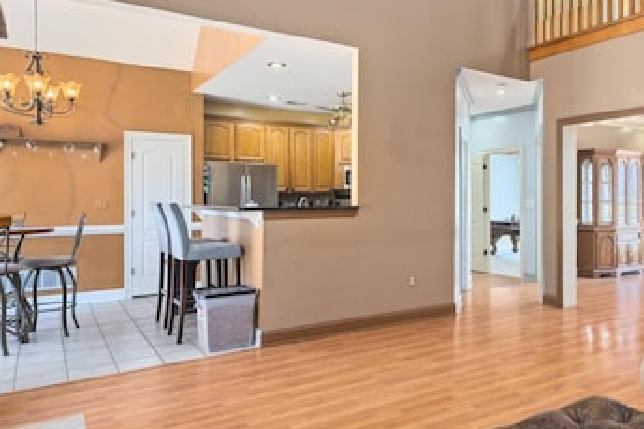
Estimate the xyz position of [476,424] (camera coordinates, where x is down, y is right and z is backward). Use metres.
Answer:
(1.14, 0.85, -2.82)

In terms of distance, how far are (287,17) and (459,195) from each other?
111 inches

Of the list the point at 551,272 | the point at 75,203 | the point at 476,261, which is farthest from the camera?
the point at 476,261

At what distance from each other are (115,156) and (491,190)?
5.34 m

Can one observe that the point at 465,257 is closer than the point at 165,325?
No

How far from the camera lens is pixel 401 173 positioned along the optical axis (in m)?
5.23

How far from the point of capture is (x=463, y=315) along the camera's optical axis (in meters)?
5.43

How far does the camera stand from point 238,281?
5207 millimetres

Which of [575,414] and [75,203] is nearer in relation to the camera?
[575,414]

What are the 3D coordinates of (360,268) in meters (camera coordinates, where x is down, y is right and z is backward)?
(0.51, 0.39, -5.05)

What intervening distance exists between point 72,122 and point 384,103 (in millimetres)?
3895

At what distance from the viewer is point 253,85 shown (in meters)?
6.83

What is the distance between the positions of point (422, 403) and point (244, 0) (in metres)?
3.40

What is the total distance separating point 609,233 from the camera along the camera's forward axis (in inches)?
307

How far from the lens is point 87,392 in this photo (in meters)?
3.77

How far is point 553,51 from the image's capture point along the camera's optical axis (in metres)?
5.63

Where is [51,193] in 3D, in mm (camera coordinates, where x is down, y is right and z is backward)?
(-247, -3011, -6898)

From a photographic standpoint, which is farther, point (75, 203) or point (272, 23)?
point (75, 203)

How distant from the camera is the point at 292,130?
888cm

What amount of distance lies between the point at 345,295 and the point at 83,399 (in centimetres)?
217

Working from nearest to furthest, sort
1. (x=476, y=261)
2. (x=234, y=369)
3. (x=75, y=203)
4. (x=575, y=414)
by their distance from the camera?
(x=575, y=414) < (x=234, y=369) < (x=75, y=203) < (x=476, y=261)

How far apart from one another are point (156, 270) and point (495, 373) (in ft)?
16.3

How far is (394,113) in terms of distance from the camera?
17.0ft
